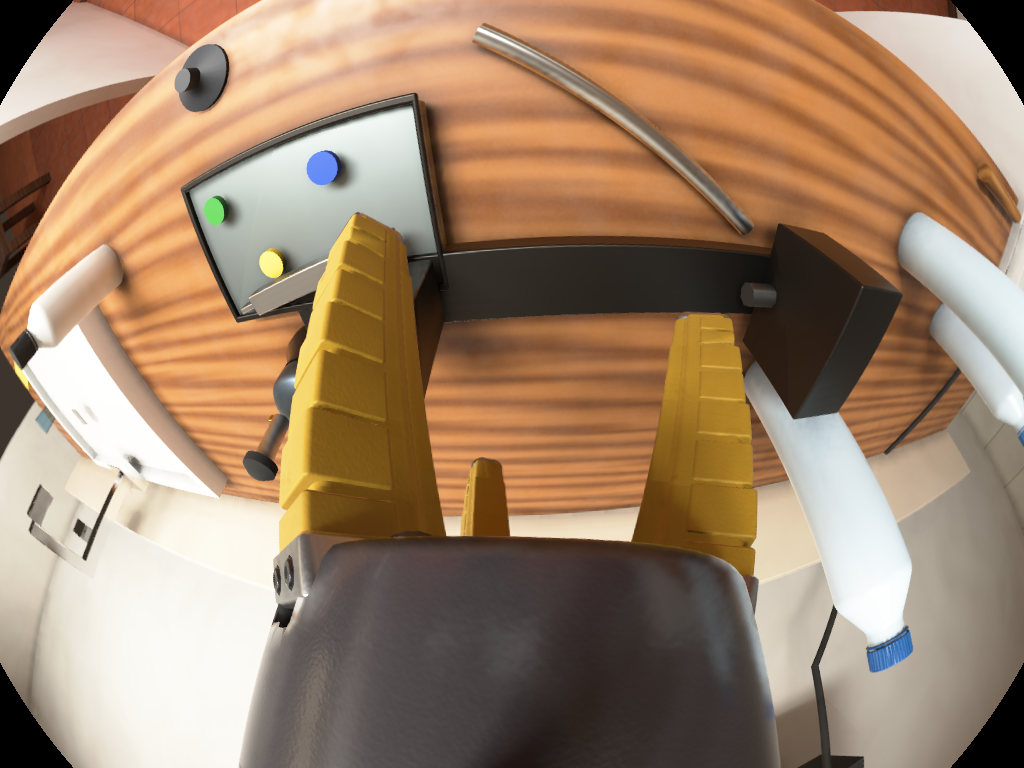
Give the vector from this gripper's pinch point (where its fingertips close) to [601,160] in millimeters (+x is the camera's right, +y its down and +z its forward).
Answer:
(57, -143, 67)

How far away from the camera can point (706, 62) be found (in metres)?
0.14

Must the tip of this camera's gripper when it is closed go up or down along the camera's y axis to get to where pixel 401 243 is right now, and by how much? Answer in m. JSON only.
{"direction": "up", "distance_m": 0.035}

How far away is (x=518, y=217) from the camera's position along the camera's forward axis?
0.23 m

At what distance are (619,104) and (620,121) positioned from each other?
0.040ft

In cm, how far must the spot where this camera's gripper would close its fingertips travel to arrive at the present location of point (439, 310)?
13.9

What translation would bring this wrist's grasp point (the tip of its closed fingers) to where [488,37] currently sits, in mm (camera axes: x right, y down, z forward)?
(-18, -193, -1)

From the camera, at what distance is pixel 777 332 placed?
225mm

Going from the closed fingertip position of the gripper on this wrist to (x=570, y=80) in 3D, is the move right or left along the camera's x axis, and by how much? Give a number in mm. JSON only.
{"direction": "right", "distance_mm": 31}

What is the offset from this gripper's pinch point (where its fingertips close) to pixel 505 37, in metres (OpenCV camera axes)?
(-0.008, -0.193, -0.001)

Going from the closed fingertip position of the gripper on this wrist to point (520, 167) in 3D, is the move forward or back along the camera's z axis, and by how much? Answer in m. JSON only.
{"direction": "forward", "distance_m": 0.073}

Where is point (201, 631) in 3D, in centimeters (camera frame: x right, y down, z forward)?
(-81.6, 65.1, 49.3)

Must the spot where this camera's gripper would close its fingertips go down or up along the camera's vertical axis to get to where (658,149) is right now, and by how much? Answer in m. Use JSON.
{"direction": "up", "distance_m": 0.145}

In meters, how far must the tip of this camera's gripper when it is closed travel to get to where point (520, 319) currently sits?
0.17

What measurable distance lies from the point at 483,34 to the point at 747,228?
0.758ft

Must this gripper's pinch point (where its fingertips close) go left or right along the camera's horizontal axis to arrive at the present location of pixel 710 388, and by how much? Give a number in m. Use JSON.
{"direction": "right", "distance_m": 0.049}

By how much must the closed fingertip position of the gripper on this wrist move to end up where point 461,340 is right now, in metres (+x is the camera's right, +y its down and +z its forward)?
(-0.049, -0.029, 0.176)

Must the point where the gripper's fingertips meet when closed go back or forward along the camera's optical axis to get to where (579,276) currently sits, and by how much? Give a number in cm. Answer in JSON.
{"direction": "forward", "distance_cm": 11.1}

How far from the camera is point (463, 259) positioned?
23.7cm
